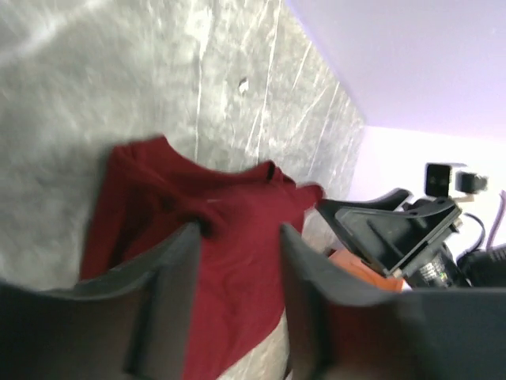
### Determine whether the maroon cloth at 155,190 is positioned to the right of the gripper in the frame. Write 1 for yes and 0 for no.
0

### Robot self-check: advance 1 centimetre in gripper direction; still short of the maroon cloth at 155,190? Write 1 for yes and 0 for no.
1

